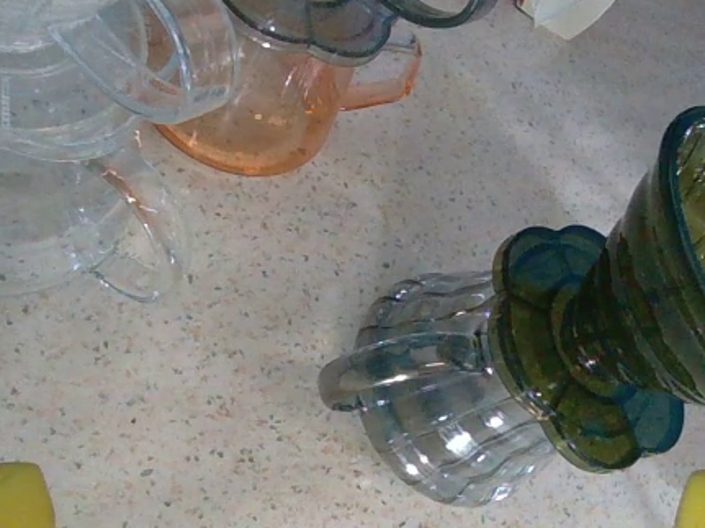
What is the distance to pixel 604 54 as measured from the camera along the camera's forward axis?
0.534 m

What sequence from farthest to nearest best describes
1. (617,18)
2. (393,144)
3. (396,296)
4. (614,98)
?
(617,18) → (614,98) → (393,144) → (396,296)

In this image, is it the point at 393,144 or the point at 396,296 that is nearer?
the point at 396,296

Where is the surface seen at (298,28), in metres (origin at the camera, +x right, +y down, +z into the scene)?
(-0.020, -0.087, 0.235)

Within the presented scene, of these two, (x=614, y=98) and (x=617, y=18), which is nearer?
(x=614, y=98)

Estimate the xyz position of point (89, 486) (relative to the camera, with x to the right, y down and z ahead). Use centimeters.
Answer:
(-9.5, 8.0, 22.7)

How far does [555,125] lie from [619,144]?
0.068 m

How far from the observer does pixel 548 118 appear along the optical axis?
17.98 inches

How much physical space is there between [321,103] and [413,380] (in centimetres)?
12.9

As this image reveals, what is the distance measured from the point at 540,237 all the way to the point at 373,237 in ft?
0.359

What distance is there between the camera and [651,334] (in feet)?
0.574

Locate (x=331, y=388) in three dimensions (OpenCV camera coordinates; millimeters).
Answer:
(-8, 48, 244)

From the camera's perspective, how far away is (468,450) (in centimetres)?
24.9

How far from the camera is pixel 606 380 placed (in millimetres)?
224

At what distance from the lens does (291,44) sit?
23.5 cm

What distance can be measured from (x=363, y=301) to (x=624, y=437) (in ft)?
0.451

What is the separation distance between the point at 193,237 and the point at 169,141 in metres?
0.048

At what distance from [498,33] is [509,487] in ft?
1.065

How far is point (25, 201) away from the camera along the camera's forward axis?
10.06 inches

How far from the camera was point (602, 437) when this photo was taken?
0.713 ft

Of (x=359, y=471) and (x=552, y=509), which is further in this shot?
(x=552, y=509)

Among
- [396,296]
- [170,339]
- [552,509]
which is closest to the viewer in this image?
[170,339]

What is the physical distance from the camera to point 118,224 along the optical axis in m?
0.271
